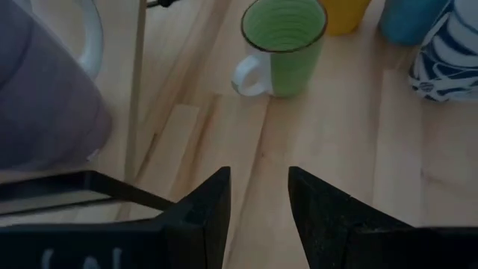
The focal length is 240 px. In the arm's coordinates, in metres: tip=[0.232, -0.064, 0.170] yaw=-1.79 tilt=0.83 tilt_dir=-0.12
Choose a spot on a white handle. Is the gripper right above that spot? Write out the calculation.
White handle: at (249, 66)
Going straight down, the gripper lands at: (268, 227)
Gap right in the picture ≈ -0.010 m
Gap up in the picture ≈ 0.146 m
Picture right, in the arm's axes = (cos(yaw), sin(yaw)) = (cos(-1.79), sin(-1.79)) = (-0.217, -0.976)
Picture up, in the arm's axes = (-sin(yaw), cos(yaw)) = (0.976, -0.217)
Move = gap right * picture right + gap up * picture up = -0.010 * (-0.217, -0.976) + 0.146 * (0.976, -0.217) = (0.145, -0.022) m
Goal = tip + move = (0.232, -0.064) + (0.145, -0.022) = (0.377, -0.086) m
Distance to move = sqrt(0.145^2 + (-0.022)^2) = 0.147 m
Lined up (within 0.02 m)? 0.147 >= 0.02, so no
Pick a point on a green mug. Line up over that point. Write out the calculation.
Green mug: at (282, 23)
Going straight down, the gripper lands at: (268, 227)
Gap right in the picture ≈ 0.030 m
Gap up in the picture ≈ 0.212 m
Picture right, in the arm's axes = (cos(yaw), sin(yaw)) = (cos(-1.79), sin(-1.79)) = (-0.217, -0.976)
Picture up, in the arm's axes = (-sin(yaw), cos(yaw)) = (0.976, -0.217)
Move = gap right * picture right + gap up * picture up = 0.030 * (-0.217, -0.976) + 0.212 * (0.976, -0.217) = (0.200, -0.075) m
Goal = tip + move = (0.232, -0.064) + (0.200, -0.075) = (0.432, -0.139) m
Distance to move = sqrt(0.200^2 + (-0.075)^2) = 0.214 m
Already lined up (within 0.02 m)? 0.214 >= 0.02, so no
